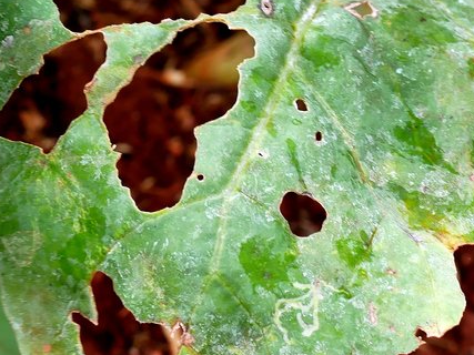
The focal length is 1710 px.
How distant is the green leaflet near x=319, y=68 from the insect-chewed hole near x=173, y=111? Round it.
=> 0.10 meters.
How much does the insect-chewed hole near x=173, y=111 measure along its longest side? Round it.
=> 0.05 meters.
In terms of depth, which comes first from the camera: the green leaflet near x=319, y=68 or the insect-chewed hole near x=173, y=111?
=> The green leaflet.
